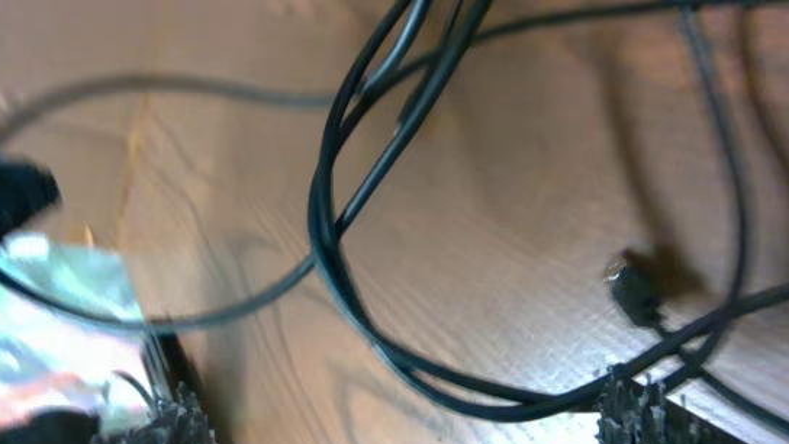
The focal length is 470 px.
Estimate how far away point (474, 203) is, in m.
0.23
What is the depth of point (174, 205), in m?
0.61
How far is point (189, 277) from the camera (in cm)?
54.4
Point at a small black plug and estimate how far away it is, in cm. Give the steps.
Position in the image: (637, 299)
Opposite edges: (612, 265), (659, 322)
Apparent size = √((659 − 612)² + (322 − 265)²) = 74 px
Real size ≈ 2.6 cm
Distance from the camera = focal length × real size ÷ apparent size = 470 × 2.6 ÷ 74 = 16.5 cm
